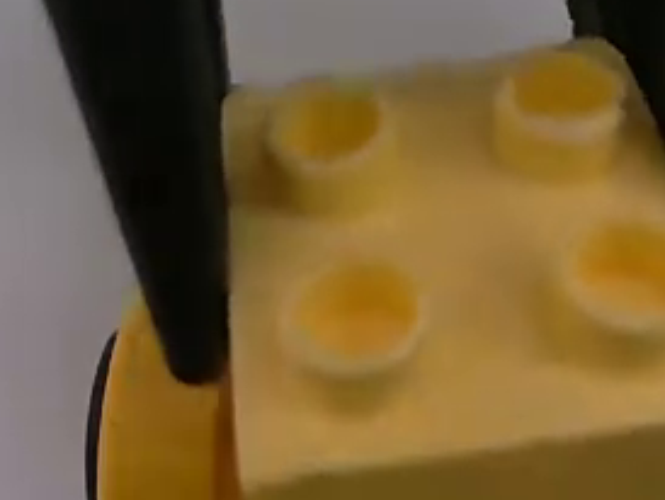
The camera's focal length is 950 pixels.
- Estimate the distance between the camera and the spot at pixel <406, 105>. [cm]
- 7.3 cm
- Checking: how far is the spot at pixel <508, 226> from my camera right now, in cm?
- 6.6 cm
- Determine whether the spot at pixel <321, 292> is positioned at a distance of less than 3 cm from the camera.
- No
- What's the camera's distance to the spot at pixel <120, 474>, in cm?
- 9.0 cm
- Estimate how far from the lens the spot at pixel <185, 265> is. [cm]
- 6.4 cm
- Find the distance between the spot at pixel <649, 292> and the camera. [cm]
- 6.1 cm
